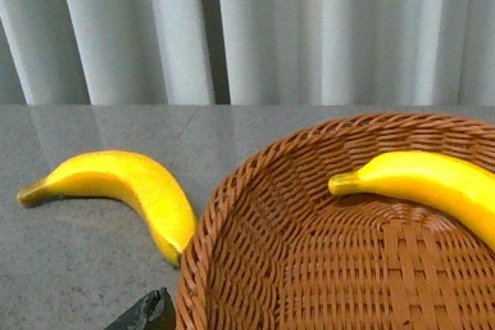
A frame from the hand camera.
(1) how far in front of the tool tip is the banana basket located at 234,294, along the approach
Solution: 0.135 meters
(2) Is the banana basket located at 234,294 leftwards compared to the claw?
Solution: yep
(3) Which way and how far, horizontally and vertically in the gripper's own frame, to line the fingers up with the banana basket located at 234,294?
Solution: left by 0.058 meters / down by 0.122 meters
